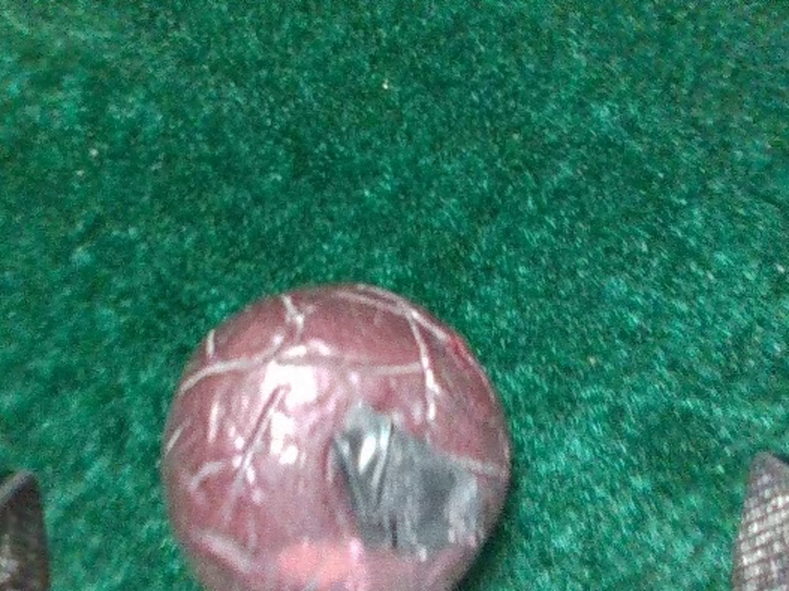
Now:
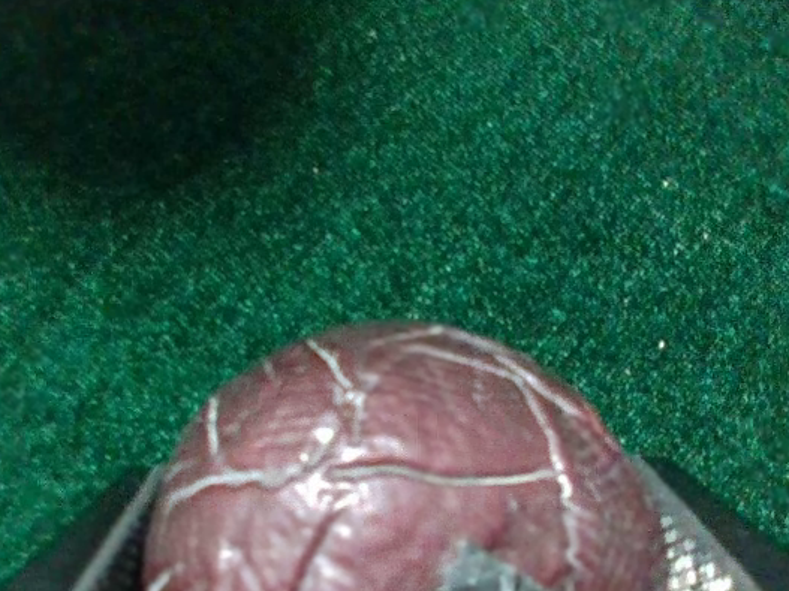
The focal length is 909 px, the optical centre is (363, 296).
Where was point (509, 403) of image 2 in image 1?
moved
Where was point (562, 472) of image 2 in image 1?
moved
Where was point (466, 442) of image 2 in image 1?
moved
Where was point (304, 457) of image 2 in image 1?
moved
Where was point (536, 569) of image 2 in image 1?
moved
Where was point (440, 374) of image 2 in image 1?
moved
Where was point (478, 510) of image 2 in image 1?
moved
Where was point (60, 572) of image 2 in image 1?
on the gripper
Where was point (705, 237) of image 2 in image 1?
out of view
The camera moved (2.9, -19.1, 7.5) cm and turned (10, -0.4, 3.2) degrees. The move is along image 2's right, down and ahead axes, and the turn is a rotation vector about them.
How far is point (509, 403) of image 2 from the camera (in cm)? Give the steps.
Match in image 1: it moved, so can't triangulate
Depth by eye ~ 8.9 cm
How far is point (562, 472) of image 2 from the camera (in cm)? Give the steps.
Match in image 1: it moved, so can't triangulate
Depth by eye ~ 8.6 cm
